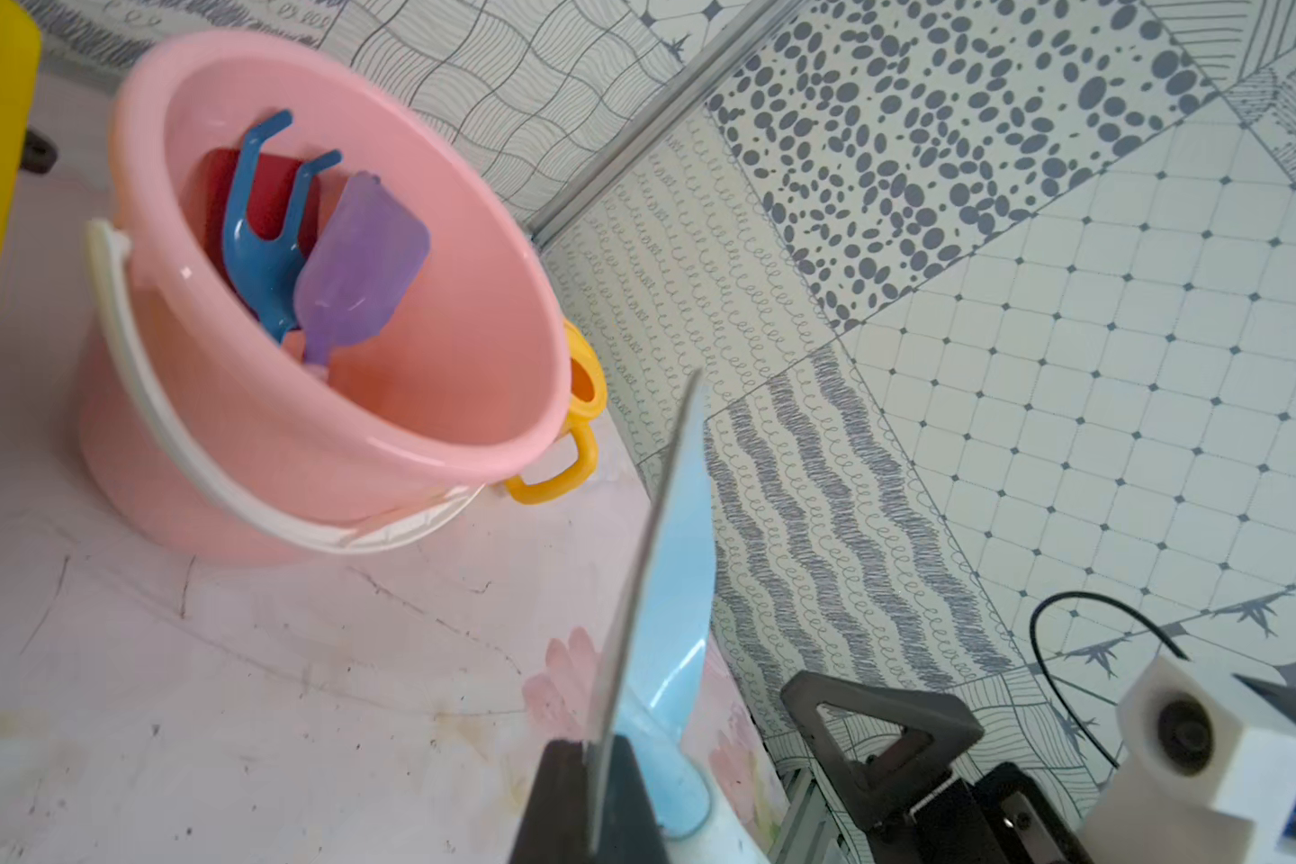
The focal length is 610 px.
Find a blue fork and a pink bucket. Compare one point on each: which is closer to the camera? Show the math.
Blue fork: pixel (263, 261), depth ≈ 30.7 cm
Pink bucket: pixel (214, 434), depth ≈ 22.4 cm
Compare the depths: 22.4 < 30.7
Closer: pink bucket
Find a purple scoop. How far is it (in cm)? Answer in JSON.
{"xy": [371, 250], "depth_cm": 34.0}
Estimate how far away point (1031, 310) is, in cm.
56.8
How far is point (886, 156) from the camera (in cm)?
63.3
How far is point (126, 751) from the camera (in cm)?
26.6
